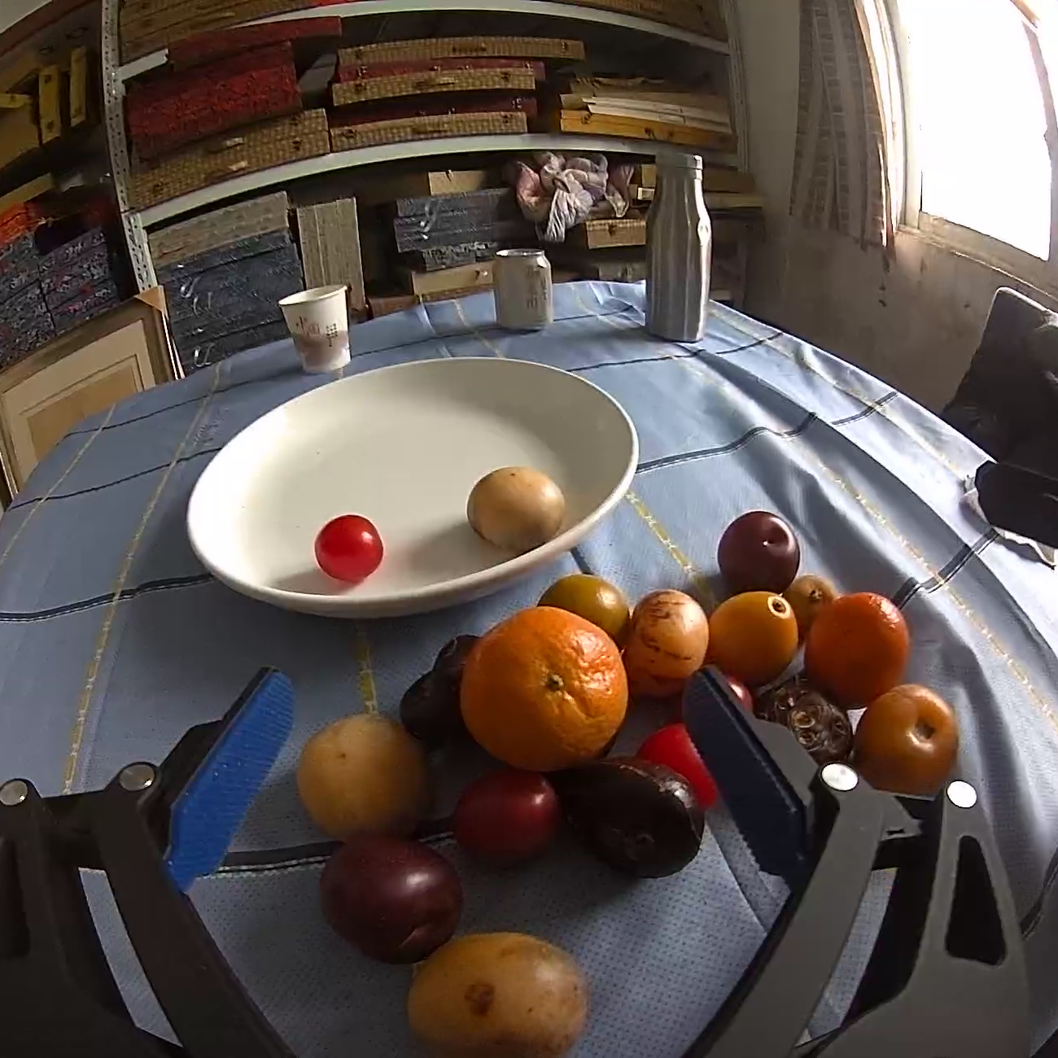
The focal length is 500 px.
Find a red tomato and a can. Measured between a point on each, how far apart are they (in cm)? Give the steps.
Red tomato: pixel (347, 545), depth ≈ 21.4 cm
Can: pixel (524, 277), depth ≈ 48.8 cm
Difference in the image plane ≈ 30.1 cm
Depth difference = 48.8 - 21.4 = 27.4 cm
Total distance = √(difference in the image plane² + depth difference²) = √(30.1² + 27.4²) = 40.7 cm
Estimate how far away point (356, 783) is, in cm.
13.4
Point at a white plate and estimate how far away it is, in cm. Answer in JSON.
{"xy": [393, 446], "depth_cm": 33.5}
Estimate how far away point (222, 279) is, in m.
1.07
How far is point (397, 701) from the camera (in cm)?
18.8
